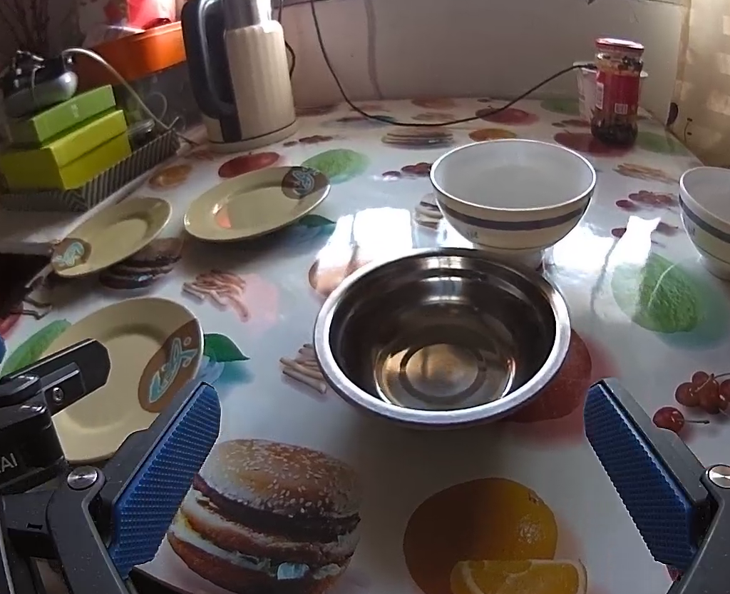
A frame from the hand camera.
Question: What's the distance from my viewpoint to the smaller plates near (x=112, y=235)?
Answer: 16.4 in.

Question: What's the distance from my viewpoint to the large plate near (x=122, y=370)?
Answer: 10.4 in.

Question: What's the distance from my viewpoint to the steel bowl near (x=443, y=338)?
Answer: 10.1 in.

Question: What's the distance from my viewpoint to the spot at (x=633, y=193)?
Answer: 14.4 in.

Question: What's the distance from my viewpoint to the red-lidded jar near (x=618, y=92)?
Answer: 16.8 in.

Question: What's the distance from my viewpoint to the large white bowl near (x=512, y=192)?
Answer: 11.6 in.

